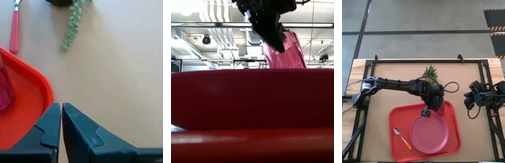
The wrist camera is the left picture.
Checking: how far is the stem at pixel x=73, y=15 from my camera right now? In camera coordinates, the stem at pixel x=73, y=15 has a depth of 35.9 cm.
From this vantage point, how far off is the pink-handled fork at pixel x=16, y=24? Along the camera's viewing axis, the pink-handled fork at pixel x=16, y=24 is 36.0 cm out.
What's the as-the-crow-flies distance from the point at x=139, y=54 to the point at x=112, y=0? distance from the point at x=139, y=54 to the point at x=112, y=0 is roughly 12.4 cm
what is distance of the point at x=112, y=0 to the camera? From where the picture was taken, the point at x=112, y=0 is about 37.6 cm away.
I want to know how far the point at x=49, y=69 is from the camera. The depth at the point at x=49, y=69 is 33.6 cm.
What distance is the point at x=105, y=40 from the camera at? In this image, the depth of the point at x=105, y=40 is roughly 35.1 cm.
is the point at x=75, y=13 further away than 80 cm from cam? no
